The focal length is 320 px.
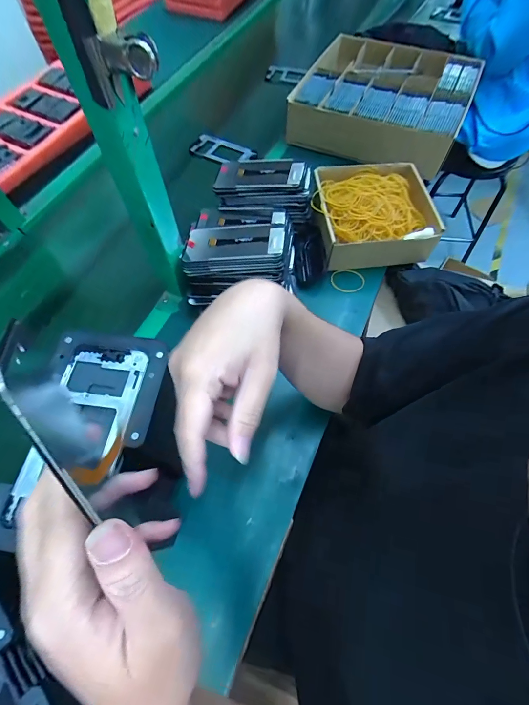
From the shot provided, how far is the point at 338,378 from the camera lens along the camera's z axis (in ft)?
1.15

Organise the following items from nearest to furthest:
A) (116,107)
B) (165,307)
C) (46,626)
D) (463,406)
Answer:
(46,626)
(463,406)
(116,107)
(165,307)

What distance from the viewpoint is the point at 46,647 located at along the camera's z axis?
131mm

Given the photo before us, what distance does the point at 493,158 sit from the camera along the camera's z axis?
3.925 feet

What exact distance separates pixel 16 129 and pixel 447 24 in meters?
1.42

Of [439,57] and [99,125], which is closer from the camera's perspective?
[99,125]

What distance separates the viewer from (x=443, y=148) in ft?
2.19

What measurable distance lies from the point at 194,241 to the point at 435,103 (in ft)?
2.08

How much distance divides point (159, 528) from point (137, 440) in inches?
2.92

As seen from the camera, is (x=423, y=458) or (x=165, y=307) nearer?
(x=423, y=458)

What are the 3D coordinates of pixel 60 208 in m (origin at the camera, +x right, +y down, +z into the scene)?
(-0.460, -0.321, 0.724)

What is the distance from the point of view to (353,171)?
1.997 feet

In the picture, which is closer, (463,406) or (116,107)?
(463,406)

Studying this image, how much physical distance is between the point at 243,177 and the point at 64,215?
455 mm

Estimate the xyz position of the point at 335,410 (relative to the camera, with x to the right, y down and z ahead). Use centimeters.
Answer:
(9.2, 7.8, 41.7)

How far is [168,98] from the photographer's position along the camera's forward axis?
89.2cm

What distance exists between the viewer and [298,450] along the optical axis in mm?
446

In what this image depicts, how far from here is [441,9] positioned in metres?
1.23

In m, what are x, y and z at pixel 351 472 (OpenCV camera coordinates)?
(0.124, 0.172, 0.449)

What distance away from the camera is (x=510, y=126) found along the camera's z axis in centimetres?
107.6

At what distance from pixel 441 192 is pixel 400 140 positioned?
1206mm

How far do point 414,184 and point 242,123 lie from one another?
2.171ft

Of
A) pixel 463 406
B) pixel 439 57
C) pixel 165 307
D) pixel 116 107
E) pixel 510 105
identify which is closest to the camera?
pixel 463 406
